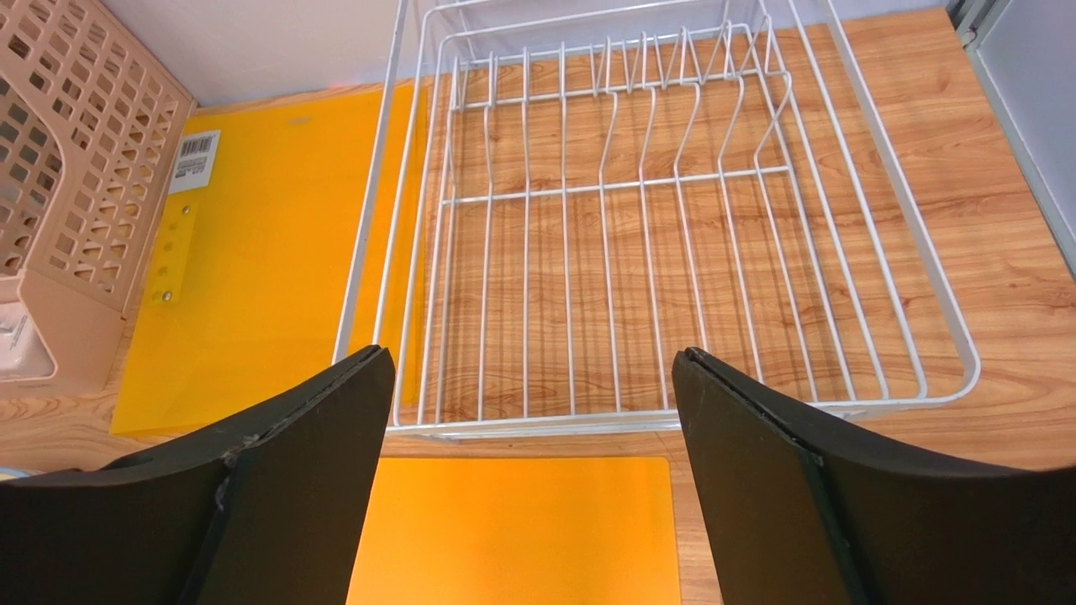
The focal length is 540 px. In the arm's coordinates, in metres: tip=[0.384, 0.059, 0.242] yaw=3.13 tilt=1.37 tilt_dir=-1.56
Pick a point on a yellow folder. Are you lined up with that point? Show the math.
Yellow folder: at (255, 234)
Going straight down, the gripper lands at: (588, 490)
Offset right in the image ≈ -0.277 m
Offset up in the image ≈ 0.218 m
Image right, in the arm's axes = (cos(yaw), sin(yaw)) = (cos(3.13), sin(3.13)) = (-1.000, 0.012)
Image up, in the arm's axes = (-sin(yaw), cos(yaw)) = (-0.012, -1.000)
Move = offset right × image right + offset up × image up = -0.277 × (-1.000, 0.012) + 0.218 × (-0.012, -1.000) = (0.274, -0.221) m
Goal = tip + move = (0.384, 0.059) + (0.274, -0.221) = (0.658, -0.162) m
Length of the move = √(0.274² + (-0.221)²) = 0.352 m
Lined up (within 0.02 m)? 0.352 ≥ 0.02, so no
